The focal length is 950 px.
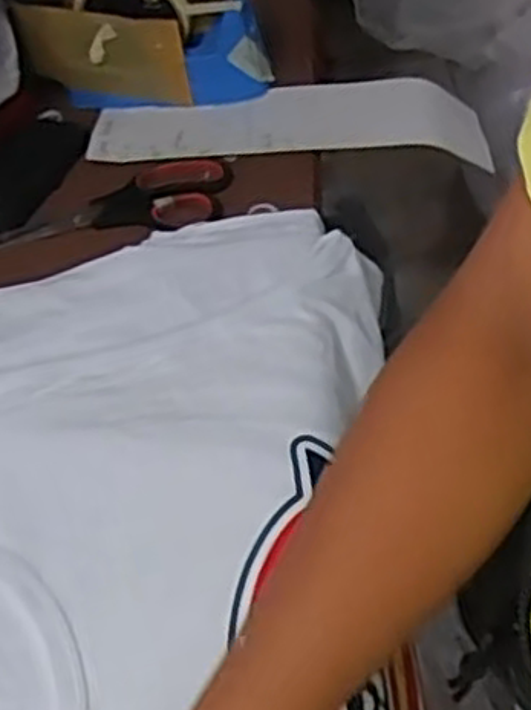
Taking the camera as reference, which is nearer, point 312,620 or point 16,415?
point 312,620

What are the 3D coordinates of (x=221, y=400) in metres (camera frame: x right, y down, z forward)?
(-0.025, 0.025, 0.560)

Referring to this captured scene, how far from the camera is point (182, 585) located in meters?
0.50

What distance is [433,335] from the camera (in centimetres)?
36.5

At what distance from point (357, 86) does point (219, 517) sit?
384 millimetres

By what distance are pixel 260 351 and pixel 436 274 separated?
1214mm

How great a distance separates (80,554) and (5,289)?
0.20 metres

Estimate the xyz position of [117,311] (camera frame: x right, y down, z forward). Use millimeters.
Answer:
(-92, -28, 605)

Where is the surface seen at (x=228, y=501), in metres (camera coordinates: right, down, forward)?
(-0.018, 0.076, 0.521)

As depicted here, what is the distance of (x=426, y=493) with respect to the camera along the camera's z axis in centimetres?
37.1

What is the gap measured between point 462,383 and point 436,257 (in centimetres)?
141.1

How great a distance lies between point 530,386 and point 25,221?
0.44 meters

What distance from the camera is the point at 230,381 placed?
568 mm

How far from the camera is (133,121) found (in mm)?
746

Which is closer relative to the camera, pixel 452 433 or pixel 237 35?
pixel 452 433

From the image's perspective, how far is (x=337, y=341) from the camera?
597 mm

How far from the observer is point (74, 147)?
2.406ft

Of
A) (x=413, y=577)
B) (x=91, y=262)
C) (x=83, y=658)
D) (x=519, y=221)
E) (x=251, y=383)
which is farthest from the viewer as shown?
(x=91, y=262)

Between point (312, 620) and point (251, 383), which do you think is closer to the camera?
point (312, 620)

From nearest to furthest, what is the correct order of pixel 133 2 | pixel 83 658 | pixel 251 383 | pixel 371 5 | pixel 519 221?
pixel 519 221, pixel 83 658, pixel 251 383, pixel 133 2, pixel 371 5

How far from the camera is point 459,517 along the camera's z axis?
0.37 m

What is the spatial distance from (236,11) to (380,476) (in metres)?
0.47

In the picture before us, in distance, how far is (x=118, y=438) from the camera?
1.802 feet
